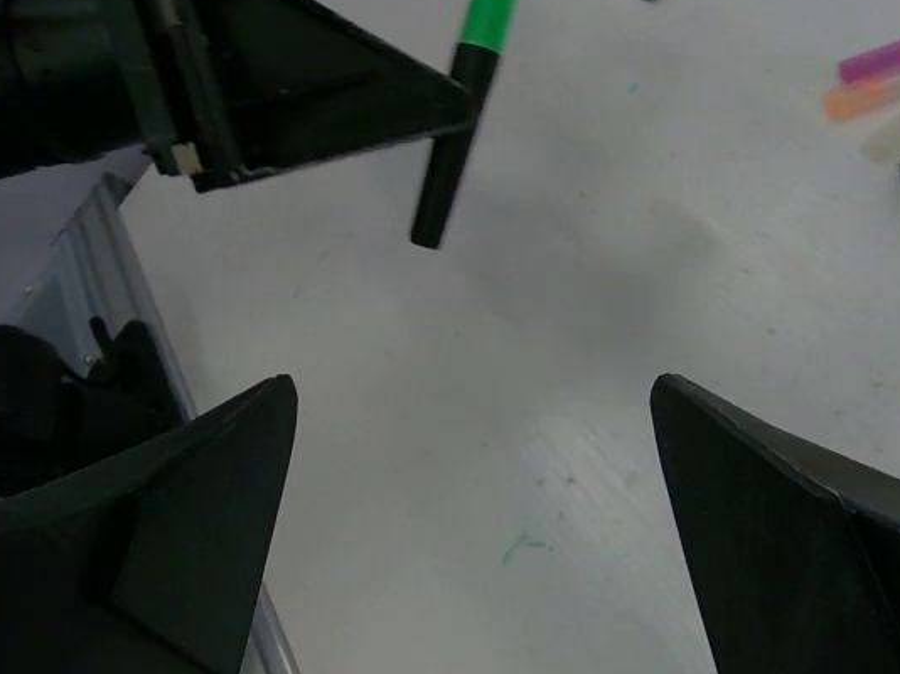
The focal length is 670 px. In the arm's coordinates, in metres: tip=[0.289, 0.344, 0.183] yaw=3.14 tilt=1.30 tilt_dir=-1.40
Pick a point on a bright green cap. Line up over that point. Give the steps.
Bright green cap: pixel (489, 14)
Going straight down, the gripper lands at: (685, 446)
Error right in the image ≈ -0.010 m
Error up in the image ≈ 0.126 m
Image right, in the arm's axes = (cos(yaw), sin(yaw)) = (cos(3.14), sin(3.14)) = (-1.000, 0.002)
Image up, in the arm's axes = (-sin(yaw), cos(yaw)) = (-0.002, -1.000)
Move = error right × image right + error up × image up = -0.010 × (-1.000, 0.002) + 0.126 × (-0.002, -1.000) = (0.010, -0.126) m
New position = tip + move = (0.289, 0.344) + (0.010, -0.126) = (0.299, 0.218) m
Length of the move = √(0.010² + (-0.126)²) = 0.126 m
Lined up already (within 0.02 m)? 0.126 ≥ 0.02, so no
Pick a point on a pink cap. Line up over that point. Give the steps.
Pink cap: pixel (894, 56)
Going straight down, the gripper lands at: (685, 446)
Error right in the image ≈ 0.109 m
Error up in the image ≈ 0.153 m
Image right, in the arm's axes = (cos(yaw), sin(yaw)) = (cos(3.14), sin(3.14)) = (-1.000, 0.002)
Image up, in the arm's axes = (-sin(yaw), cos(yaw)) = (-0.002, -1.000)
Move = error right × image right + error up × image up = 0.109 × (-1.000, 0.002) + 0.153 × (-0.002, -1.000) = (-0.109, -0.153) m
New position = tip + move = (0.289, 0.344) + (-0.109, -0.153) = (0.180, 0.191) m
Length of the move = √((-0.109)² + (-0.153)²) = 0.188 m
Lined up already (within 0.02 m)? 0.188 ≥ 0.02, so no
